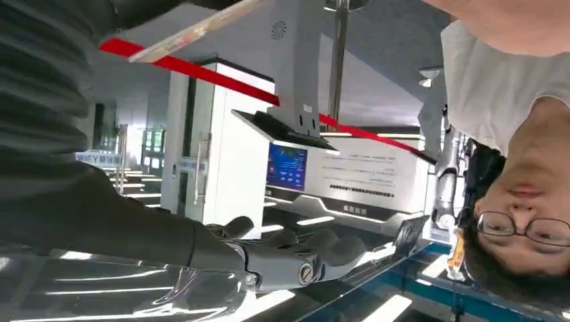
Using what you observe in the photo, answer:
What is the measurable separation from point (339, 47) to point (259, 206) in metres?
2.64

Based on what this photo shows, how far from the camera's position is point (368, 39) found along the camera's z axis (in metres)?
2.46

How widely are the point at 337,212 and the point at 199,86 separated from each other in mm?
5872

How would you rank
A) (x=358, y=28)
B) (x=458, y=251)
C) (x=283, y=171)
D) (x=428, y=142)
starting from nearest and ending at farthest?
(x=458, y=251) < (x=358, y=28) < (x=428, y=142) < (x=283, y=171)

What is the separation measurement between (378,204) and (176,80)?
5.77 metres

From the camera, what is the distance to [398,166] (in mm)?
7263

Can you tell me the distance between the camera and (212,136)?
3.23 m

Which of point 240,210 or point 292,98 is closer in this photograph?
point 292,98

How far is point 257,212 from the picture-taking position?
3.95m

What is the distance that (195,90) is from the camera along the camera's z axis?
358.5 centimetres

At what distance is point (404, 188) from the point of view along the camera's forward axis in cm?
714.7

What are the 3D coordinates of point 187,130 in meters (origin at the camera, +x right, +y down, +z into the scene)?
(-1.239, -0.420, 3.703)

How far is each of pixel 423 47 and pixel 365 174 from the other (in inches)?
217.20

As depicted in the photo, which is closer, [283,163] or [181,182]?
[181,182]

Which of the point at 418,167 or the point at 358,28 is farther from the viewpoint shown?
the point at 418,167

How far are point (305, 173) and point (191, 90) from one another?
5.85 metres

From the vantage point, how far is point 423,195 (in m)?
6.88

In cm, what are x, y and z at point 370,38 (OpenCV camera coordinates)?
(72.0, -105.3, 243.5)

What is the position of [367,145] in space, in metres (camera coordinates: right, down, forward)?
(2.200, -0.467, 7.784)

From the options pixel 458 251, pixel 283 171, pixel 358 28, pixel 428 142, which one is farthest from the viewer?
pixel 283 171

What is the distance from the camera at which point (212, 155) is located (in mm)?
3243

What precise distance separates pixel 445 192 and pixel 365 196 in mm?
6343

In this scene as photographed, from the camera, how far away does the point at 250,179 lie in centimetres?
379.1
